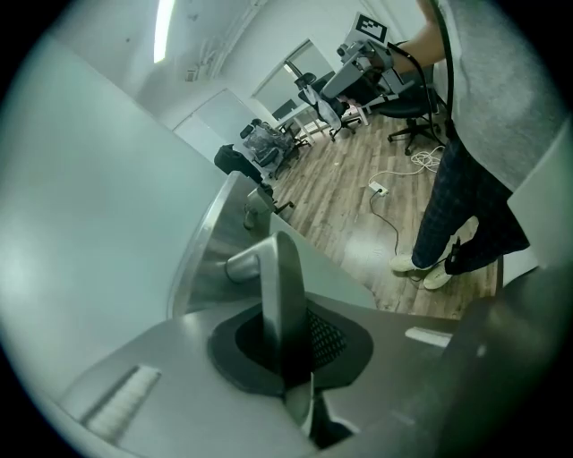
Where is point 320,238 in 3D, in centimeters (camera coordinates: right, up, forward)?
(32.2, -13.3, 124.4)

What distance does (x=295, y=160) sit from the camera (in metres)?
2.514

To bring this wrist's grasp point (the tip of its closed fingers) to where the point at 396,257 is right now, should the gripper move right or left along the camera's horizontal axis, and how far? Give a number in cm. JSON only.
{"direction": "right", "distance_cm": 71.2}

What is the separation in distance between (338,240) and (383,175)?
0.769 metres

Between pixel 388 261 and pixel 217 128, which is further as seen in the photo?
pixel 217 128

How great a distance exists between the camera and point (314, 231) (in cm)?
133.3

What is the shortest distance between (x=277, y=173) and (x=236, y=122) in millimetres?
1529

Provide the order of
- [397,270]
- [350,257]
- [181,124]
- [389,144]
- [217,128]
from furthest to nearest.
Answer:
[217,128], [181,124], [389,144], [350,257], [397,270]

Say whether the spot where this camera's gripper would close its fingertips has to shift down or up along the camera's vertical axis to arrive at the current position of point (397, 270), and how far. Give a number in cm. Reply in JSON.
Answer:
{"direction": "down", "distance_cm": 24.2}

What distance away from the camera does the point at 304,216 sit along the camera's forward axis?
1.535 metres

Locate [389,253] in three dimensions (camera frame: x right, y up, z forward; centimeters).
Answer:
(70.9, -20.0, 77.2)

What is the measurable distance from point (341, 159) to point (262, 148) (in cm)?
169.4

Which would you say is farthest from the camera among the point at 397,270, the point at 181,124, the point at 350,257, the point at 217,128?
the point at 217,128

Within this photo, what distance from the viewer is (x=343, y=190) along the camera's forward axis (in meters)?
1.330

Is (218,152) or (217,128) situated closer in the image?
(218,152)

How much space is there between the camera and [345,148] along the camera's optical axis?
1655 millimetres

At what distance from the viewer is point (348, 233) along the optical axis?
3.506 feet

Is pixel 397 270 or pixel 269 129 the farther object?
pixel 269 129

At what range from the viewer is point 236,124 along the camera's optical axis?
8.179 ft

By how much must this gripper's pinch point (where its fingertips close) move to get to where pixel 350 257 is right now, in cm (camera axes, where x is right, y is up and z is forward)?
(48.7, -19.9, 84.8)

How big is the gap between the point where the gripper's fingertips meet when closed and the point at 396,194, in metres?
1.246

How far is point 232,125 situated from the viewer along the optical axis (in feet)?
8.009

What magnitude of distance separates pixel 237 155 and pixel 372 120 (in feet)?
6.886

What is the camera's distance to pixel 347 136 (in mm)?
1769

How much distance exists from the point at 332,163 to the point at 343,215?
35.82 inches

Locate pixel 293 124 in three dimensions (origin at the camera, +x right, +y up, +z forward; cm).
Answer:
(13.8, 197.3, 228.3)

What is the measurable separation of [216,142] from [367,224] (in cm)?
302.9
